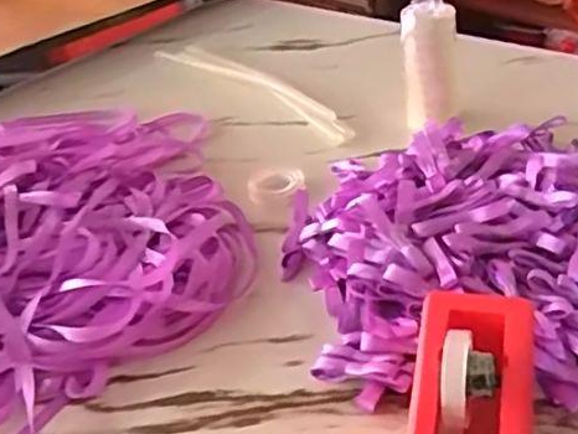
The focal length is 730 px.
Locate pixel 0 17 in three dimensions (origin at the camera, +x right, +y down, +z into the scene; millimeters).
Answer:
(-395, -275, 1044)

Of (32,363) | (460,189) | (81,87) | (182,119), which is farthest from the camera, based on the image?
(81,87)

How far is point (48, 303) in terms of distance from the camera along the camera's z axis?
19.10 inches

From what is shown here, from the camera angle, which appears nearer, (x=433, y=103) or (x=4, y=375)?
(x=4, y=375)

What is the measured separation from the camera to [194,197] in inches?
23.33

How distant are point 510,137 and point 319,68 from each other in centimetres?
36.0

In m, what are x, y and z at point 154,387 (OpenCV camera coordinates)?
(-0.081, 0.104, 0.462)

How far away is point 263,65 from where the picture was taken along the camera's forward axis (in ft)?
2.896

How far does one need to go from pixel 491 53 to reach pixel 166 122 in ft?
1.179

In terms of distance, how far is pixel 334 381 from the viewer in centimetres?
43.9

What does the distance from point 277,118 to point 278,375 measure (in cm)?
33.8

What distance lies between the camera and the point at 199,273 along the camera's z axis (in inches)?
20.26

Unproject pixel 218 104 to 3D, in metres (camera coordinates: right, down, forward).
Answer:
(-0.072, -0.117, 0.764)

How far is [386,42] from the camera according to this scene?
86.6 cm

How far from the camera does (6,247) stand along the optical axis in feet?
1.747

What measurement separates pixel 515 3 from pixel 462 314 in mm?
1534

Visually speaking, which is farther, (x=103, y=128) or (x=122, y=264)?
(x=103, y=128)

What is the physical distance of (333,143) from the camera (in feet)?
2.246

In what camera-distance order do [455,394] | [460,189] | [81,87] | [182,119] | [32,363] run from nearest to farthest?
[455,394] → [32,363] → [460,189] → [182,119] → [81,87]

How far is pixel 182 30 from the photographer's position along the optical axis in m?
0.976

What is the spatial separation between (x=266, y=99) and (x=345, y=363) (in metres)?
0.374

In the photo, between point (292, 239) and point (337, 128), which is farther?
point (337, 128)

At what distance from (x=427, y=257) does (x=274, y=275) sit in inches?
4.51
